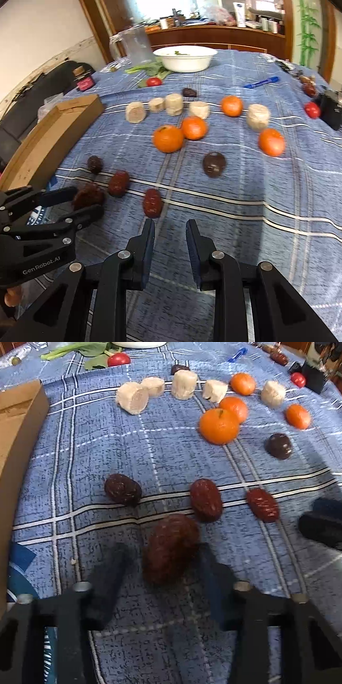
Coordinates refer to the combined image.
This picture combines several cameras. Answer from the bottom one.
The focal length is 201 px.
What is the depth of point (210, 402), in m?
0.21
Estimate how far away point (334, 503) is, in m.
0.11
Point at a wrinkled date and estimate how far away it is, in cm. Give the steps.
Pixel: (171, 548)
Edge pixels: (154, 584), (186, 515)
Size in pixels = √((186 - 154)² + (584 - 515)²) = 76 px
Actual size ≈ 4.4 cm
Distance = focal length × actual size / size in pixels = 201 × 4.4 / 76 = 11.6 cm
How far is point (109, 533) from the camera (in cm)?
13.1
